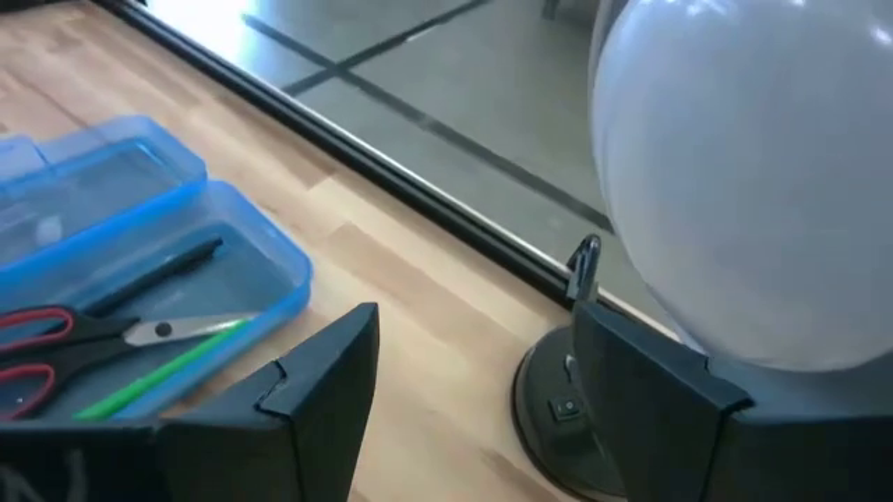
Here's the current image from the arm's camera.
Question: How far in the gripper's pointing direction does the red-handled scissors at pixel column 88, row 340 lie beyond the fingertips?
Answer: 159 millimeters.

Question: Are my fingertips within 140 millimeters of the green pencil? Yes or no?
Answer: No.

Question: How far left or right should I steer the arm to line up with the red-handled scissors at pixel column 88, row 340?
Answer: 244 millimeters left.

